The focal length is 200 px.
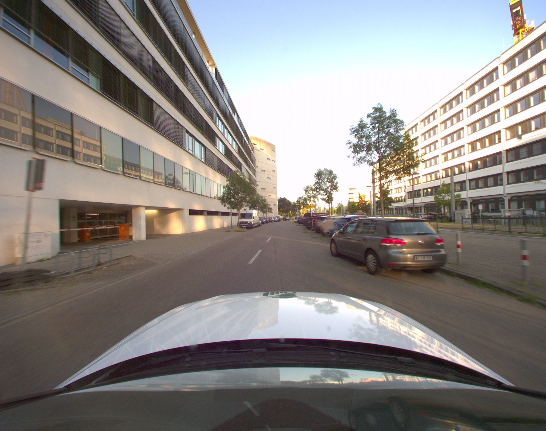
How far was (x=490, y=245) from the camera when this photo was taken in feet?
25.3

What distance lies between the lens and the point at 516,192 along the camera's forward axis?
28.6 m

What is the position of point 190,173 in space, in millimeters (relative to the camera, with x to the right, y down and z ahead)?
(-8668, -3996, 20487)

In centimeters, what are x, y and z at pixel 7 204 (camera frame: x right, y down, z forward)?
(-919, -32, 697)

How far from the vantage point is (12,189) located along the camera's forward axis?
7.10m

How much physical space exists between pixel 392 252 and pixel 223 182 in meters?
29.1

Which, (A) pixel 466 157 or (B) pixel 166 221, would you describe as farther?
(A) pixel 466 157

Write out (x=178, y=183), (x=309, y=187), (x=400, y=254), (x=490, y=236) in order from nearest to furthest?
1. (x=400, y=254)
2. (x=490, y=236)
3. (x=178, y=183)
4. (x=309, y=187)

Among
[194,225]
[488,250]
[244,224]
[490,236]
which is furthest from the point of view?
[244,224]

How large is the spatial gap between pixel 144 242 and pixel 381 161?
14.4m

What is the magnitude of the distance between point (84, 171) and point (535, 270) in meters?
16.1

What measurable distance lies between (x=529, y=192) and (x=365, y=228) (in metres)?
37.6

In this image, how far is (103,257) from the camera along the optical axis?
25.6ft

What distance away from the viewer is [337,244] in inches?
287

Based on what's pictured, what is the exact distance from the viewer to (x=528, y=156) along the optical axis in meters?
27.2

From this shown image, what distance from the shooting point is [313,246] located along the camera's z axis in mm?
10208

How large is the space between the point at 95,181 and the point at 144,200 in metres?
3.55

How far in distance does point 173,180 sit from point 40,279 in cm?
1362

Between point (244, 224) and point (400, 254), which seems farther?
point (244, 224)

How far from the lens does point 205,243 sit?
39.8ft

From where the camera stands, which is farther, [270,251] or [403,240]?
[270,251]

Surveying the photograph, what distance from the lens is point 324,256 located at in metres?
7.57

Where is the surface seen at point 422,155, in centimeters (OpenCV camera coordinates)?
(681, -272, 958)
